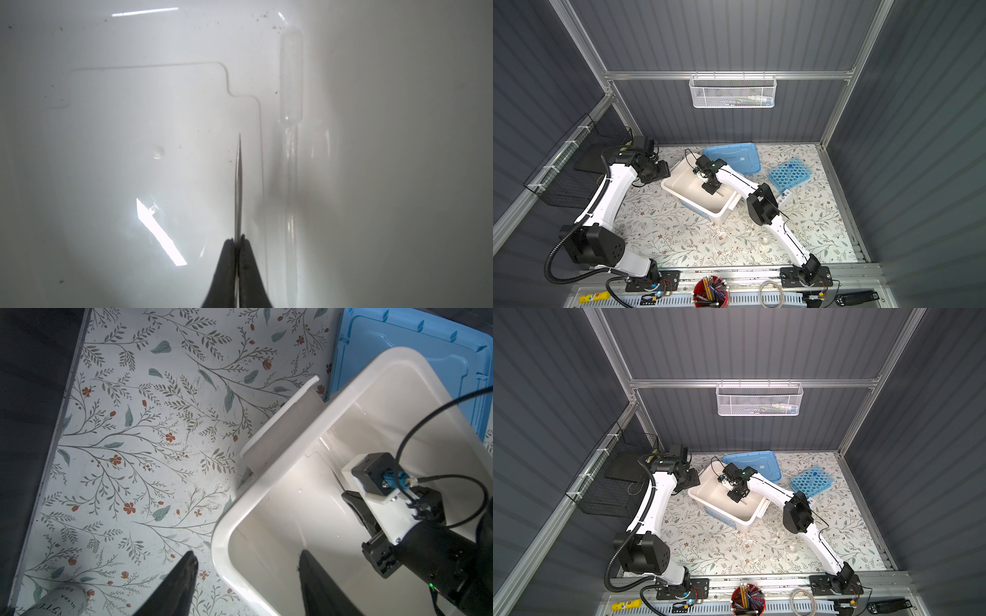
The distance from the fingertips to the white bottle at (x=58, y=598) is 13.2 in.
